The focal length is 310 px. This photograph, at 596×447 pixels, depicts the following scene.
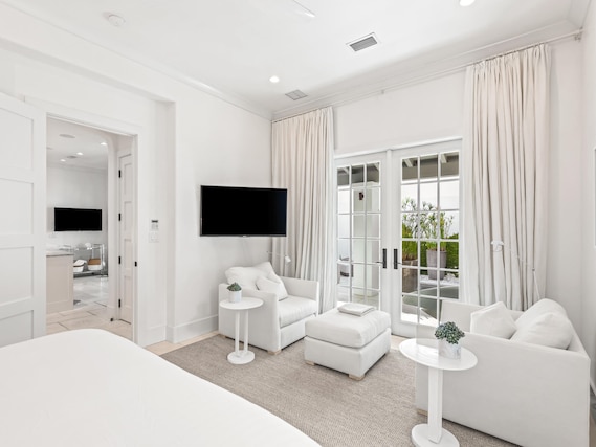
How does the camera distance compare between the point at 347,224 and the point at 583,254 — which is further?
the point at 347,224

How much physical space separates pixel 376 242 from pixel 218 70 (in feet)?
9.02

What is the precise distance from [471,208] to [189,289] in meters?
3.19

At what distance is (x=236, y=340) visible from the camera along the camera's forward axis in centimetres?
312

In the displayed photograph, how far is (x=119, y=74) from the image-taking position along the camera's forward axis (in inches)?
121

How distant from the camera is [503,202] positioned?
2897 millimetres

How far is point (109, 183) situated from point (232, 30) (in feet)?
9.50

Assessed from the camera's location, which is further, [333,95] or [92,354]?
[333,95]

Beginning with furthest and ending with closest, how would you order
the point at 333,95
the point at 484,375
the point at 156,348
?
1. the point at 333,95
2. the point at 156,348
3. the point at 484,375

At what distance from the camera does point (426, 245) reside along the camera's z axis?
357cm

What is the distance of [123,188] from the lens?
4310 millimetres

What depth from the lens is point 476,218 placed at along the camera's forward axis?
3057 millimetres

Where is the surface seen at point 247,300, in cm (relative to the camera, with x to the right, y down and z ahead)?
(-52, 80, 326)

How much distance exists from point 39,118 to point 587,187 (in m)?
4.39

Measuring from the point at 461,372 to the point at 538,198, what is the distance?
1753 mm

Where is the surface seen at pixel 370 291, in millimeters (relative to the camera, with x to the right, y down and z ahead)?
(928, 873, 4009)

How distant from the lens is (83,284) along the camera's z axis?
23.5ft

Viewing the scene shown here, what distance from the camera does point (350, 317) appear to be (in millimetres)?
3010

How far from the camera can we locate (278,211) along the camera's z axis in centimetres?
409

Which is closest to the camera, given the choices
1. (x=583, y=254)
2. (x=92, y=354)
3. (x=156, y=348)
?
(x=92, y=354)

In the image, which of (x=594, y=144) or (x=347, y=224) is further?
(x=347, y=224)

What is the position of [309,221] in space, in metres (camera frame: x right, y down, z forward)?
(0.16, -0.03, 4.30)

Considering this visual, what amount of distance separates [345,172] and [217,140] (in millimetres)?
1728
